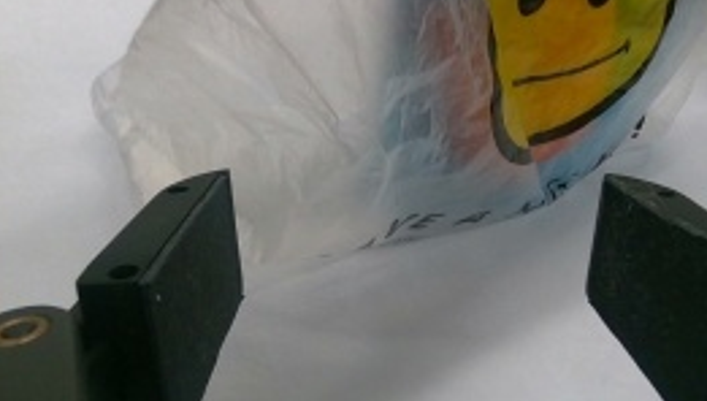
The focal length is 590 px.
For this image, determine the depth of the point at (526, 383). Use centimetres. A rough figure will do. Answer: 21 cm, roughly.
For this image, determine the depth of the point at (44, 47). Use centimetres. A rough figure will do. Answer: 34 cm, roughly.
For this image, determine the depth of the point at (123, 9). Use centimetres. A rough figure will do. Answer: 38 cm, roughly.
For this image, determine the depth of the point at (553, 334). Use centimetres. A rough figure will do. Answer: 22 cm, roughly.
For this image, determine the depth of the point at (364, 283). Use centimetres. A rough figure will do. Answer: 24 cm, roughly.
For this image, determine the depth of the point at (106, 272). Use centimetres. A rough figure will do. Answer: 8 cm, roughly.
